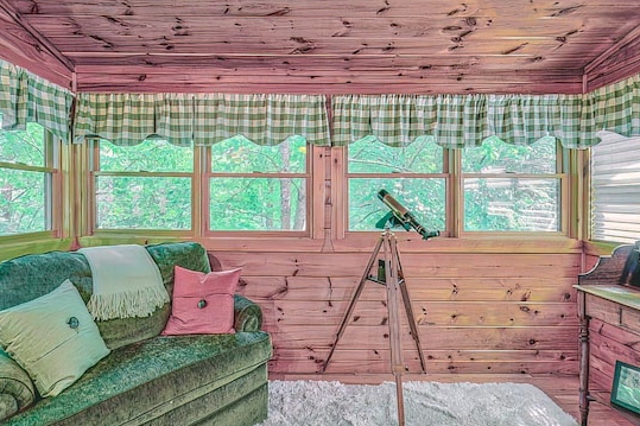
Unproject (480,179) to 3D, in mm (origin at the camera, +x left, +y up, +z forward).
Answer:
(-1213, 253, 3103)

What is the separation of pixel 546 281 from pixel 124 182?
324 cm

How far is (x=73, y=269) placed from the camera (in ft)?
7.35

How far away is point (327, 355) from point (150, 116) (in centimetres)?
214

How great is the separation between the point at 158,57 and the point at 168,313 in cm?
174

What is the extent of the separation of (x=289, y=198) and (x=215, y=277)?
0.86 meters

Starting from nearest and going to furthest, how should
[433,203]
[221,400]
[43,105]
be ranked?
[221,400], [43,105], [433,203]

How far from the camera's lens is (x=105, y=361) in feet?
6.62

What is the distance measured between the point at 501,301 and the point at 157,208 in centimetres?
266

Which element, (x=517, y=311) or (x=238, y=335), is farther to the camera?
(x=517, y=311)

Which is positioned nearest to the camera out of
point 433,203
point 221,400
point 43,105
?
point 221,400

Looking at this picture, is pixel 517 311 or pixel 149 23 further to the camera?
pixel 517 311

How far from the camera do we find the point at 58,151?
9.77 ft

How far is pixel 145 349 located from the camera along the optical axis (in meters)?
2.17

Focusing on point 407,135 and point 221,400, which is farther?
point 407,135

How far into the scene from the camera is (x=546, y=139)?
311 centimetres

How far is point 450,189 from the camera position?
10.2 feet

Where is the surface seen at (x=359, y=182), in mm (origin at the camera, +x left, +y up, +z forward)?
(-296, 235, 3107)

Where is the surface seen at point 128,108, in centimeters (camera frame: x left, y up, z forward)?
(136, 75, 295)

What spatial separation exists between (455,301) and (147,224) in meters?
2.37

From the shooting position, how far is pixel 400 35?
2.57m

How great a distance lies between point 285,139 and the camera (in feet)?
9.78

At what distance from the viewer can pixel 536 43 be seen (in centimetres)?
263
